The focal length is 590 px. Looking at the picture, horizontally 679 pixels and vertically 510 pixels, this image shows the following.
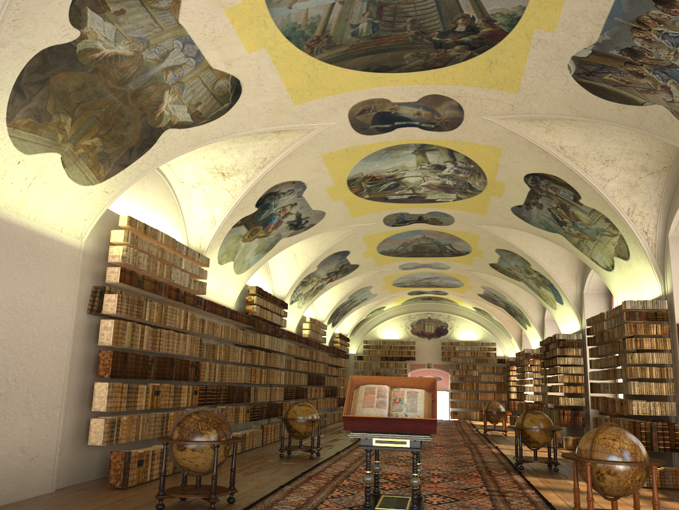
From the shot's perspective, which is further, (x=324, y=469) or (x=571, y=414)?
(x=571, y=414)

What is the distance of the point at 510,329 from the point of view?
35.8m

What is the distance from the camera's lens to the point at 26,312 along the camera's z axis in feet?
29.4

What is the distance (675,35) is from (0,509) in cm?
1114

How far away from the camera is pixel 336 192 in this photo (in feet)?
54.6

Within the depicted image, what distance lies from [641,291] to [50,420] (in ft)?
42.8

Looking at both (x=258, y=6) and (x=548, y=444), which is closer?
(x=258, y=6)

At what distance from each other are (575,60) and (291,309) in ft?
54.1

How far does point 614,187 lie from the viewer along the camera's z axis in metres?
12.8

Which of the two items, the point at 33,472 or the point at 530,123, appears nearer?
the point at 33,472

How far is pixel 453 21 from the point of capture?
919cm

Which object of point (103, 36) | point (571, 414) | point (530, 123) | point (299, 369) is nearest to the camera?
point (103, 36)

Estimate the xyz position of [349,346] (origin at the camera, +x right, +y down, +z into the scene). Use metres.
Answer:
(0.61, 5.06, 37.15)

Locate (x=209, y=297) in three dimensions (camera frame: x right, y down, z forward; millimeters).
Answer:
(-3545, 848, 16076)

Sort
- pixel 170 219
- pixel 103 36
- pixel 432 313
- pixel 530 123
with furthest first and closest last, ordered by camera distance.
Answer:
pixel 432 313, pixel 170 219, pixel 530 123, pixel 103 36

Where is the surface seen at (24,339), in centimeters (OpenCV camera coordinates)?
(-476, 110, 889)

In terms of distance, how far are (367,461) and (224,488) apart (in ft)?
8.01

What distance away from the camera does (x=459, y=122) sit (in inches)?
496

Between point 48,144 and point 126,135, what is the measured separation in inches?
56.3

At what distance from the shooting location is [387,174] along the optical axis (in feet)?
52.3

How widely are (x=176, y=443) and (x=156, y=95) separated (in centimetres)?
549

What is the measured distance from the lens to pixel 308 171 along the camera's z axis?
1470 centimetres

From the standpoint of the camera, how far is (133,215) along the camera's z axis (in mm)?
12257
